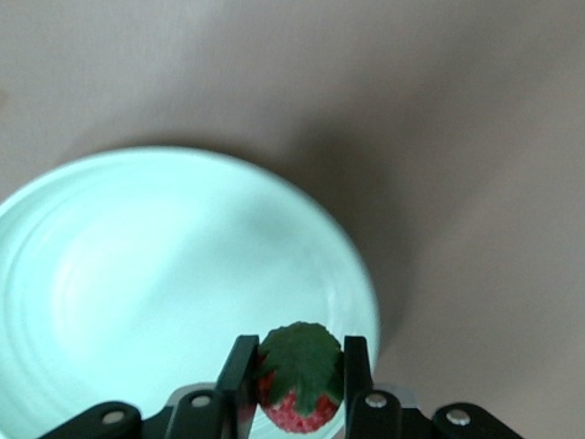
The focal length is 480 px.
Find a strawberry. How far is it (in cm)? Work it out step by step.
Pixel: (299, 406)
Opposite edges: (299, 322), (299, 433)
Span in pixels = 433 - 322 = 111 px
True span ≈ 3.3 cm
Depth = focal length * true span / span in pixels = 480 * 3.3 / 111 = 14.3 cm
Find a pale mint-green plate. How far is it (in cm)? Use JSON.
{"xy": [118, 289], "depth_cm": 23.9}
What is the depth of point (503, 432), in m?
0.104
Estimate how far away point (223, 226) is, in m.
0.233
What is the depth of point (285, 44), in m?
0.214
